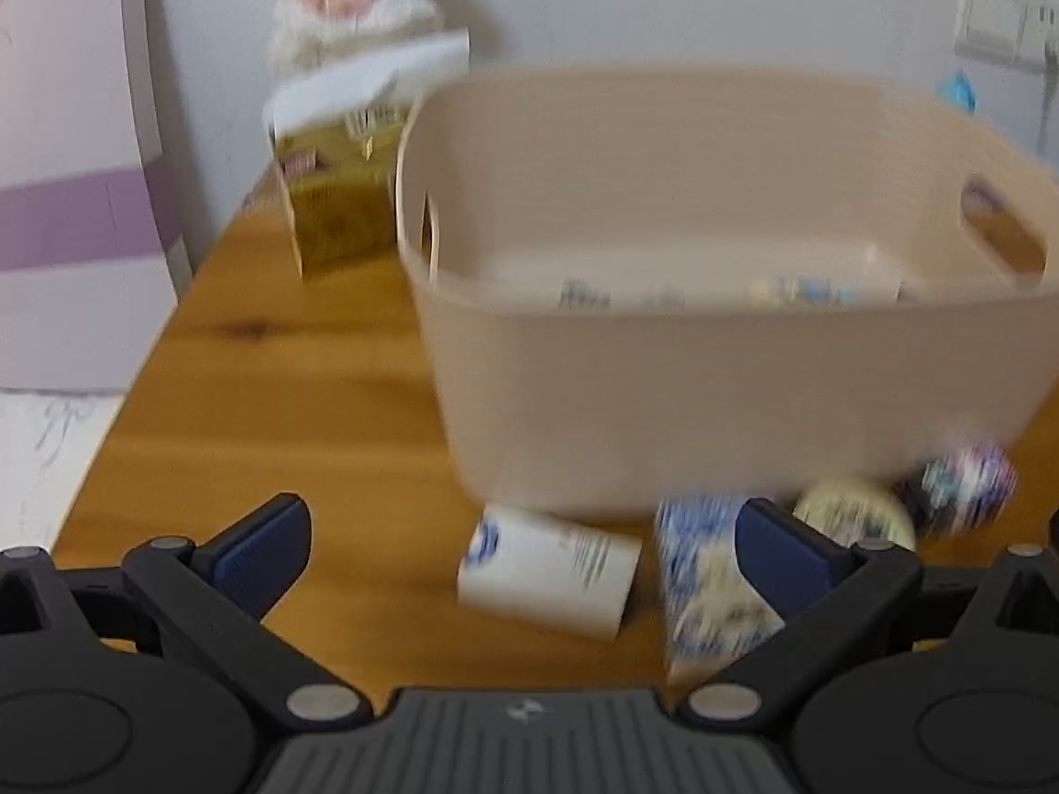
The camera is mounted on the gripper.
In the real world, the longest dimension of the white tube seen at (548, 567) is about 60 mm.
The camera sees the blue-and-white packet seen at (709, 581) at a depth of 217 mm.
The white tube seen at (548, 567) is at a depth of 232 mm.
